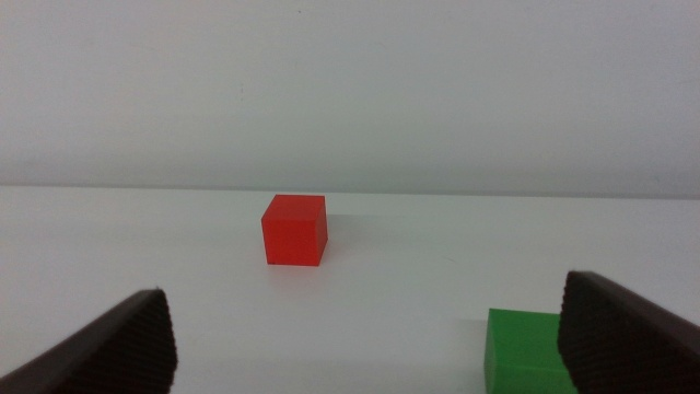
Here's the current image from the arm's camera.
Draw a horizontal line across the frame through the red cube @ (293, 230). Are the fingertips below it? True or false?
true
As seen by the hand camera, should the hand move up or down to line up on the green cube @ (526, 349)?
down
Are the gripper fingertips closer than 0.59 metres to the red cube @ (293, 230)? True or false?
true
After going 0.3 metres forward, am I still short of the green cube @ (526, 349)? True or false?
false
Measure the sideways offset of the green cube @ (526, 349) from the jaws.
right by 0.095 metres
